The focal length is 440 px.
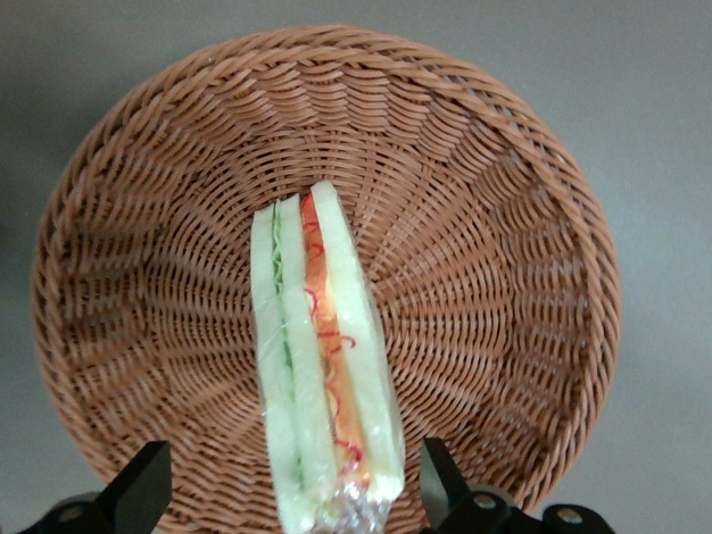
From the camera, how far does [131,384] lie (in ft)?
0.845

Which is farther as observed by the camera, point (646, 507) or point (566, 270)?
point (646, 507)

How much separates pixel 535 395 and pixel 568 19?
20.5 cm

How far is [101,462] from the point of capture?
0.780 feet

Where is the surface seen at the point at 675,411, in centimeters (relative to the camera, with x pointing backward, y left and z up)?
(-28.5, -20.9, -9.5)

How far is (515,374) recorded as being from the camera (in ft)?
0.842

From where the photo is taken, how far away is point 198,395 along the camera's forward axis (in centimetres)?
27.3

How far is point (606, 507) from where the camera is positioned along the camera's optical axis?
0.301m

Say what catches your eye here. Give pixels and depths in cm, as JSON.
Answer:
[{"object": "sandwich", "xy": [322, 359], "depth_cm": 17.7}, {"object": "basket", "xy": [514, 281], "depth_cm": 25.1}]

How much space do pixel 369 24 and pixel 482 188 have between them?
0.108 meters

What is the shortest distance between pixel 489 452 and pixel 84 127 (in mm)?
301

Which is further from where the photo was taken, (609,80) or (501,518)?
(609,80)

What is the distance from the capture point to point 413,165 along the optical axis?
0.240 meters

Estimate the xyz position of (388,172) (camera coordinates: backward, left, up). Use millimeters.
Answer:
(-239, -18, 51)

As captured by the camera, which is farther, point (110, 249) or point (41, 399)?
point (41, 399)

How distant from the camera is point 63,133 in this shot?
254 mm

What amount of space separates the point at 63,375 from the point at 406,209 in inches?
7.87

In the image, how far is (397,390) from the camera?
0.263m
